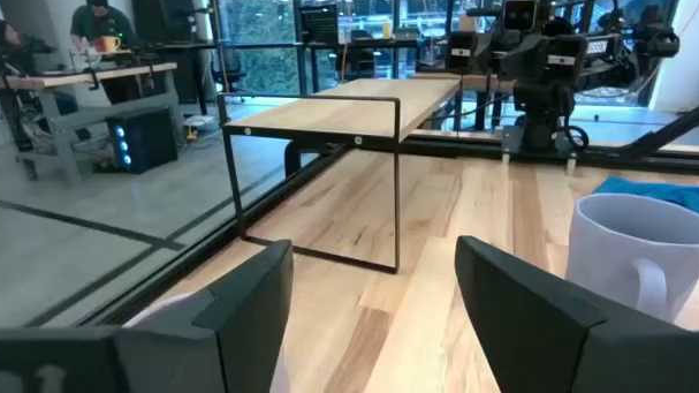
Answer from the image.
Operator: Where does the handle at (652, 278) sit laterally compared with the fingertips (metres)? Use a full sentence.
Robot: The horizontal offset in the image from the tool tip to the handle at (652, 278) is 0.195 m to the right.
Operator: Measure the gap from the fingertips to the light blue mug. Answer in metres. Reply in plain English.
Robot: Straight-line range from the fingertips to the light blue mug: 0.247 m.
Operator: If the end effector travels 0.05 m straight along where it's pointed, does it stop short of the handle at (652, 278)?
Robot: Yes
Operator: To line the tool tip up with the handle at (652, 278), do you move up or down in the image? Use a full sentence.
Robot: Aiming the end effector at the handle at (652, 278) requires, in the camera image, a move down.
